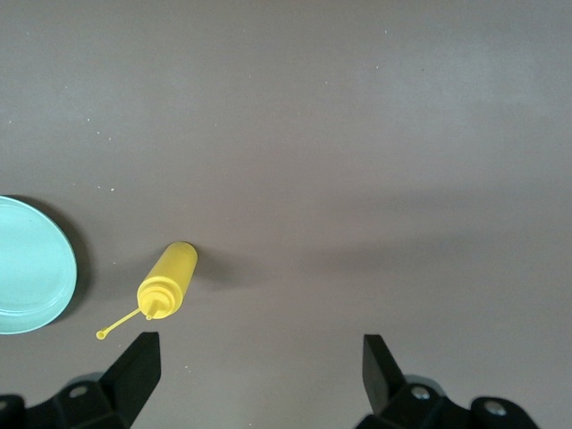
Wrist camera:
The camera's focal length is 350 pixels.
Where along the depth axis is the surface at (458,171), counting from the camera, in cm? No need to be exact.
51 cm
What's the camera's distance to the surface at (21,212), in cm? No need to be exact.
46 cm
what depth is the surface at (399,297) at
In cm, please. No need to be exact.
55 cm
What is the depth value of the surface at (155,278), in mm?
370 mm
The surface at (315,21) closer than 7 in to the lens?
no
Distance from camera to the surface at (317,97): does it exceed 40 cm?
yes
